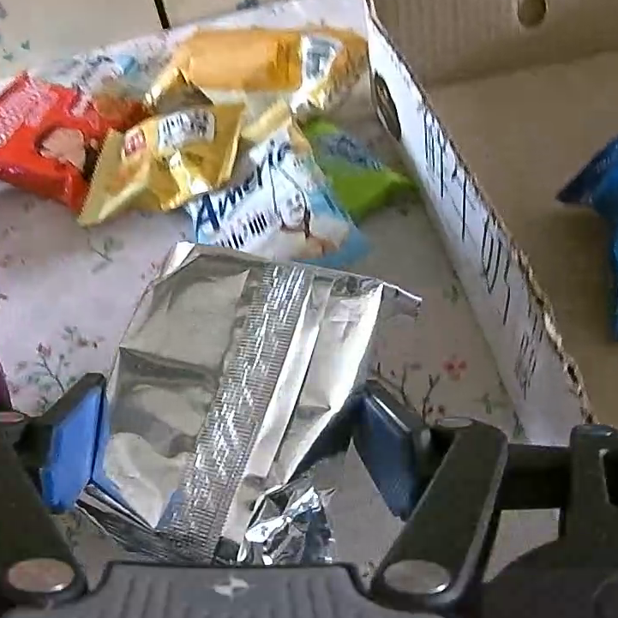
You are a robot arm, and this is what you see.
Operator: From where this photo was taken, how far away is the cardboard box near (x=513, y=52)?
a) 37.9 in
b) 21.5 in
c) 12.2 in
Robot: c
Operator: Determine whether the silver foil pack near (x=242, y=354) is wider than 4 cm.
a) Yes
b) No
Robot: a
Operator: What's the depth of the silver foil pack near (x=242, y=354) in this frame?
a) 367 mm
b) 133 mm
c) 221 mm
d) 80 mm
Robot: b
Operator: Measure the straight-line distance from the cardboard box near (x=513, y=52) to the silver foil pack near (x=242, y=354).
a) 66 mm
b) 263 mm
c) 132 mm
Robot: b
